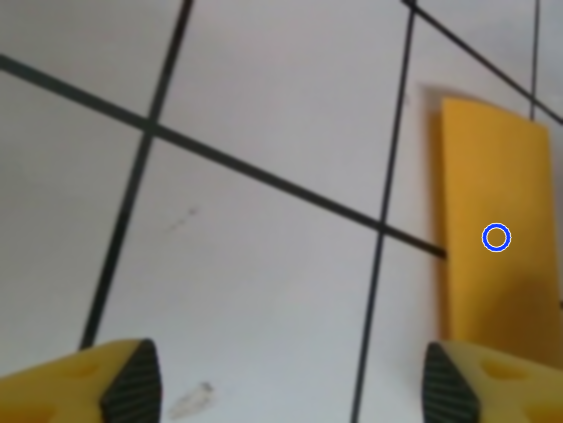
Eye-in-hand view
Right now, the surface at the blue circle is 17.8 centimeters from the gripper tips.
